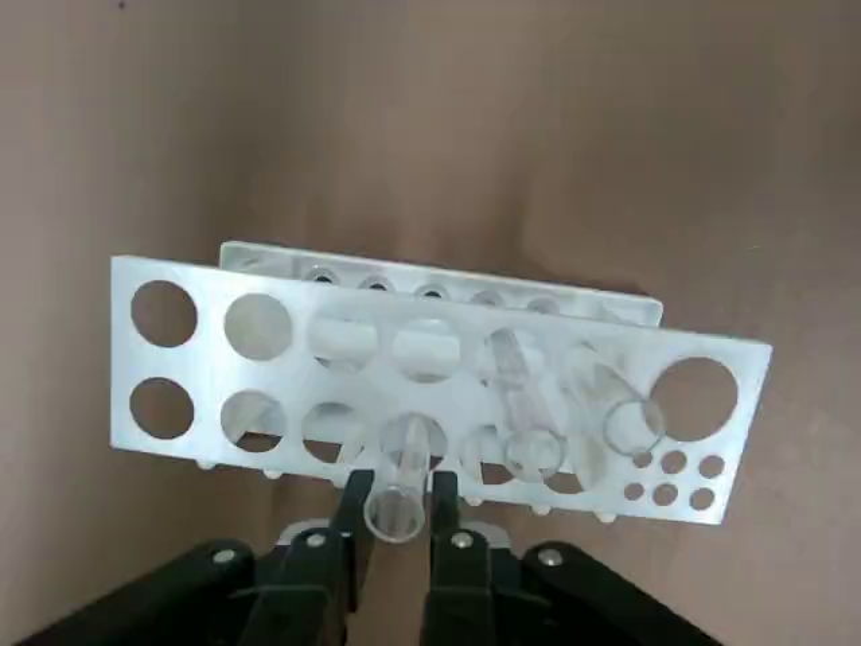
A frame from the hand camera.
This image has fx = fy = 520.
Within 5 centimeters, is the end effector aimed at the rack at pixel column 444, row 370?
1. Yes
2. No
1.
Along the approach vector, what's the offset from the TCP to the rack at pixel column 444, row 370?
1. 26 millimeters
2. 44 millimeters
1.
